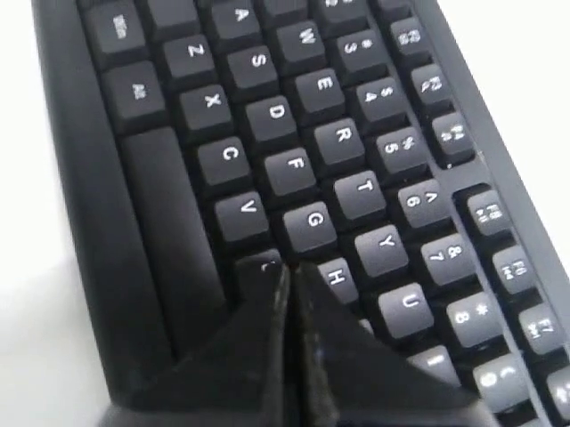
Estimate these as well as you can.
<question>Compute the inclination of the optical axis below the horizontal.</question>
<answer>76 degrees</answer>
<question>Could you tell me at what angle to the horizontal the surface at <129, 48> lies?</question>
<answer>6 degrees</answer>
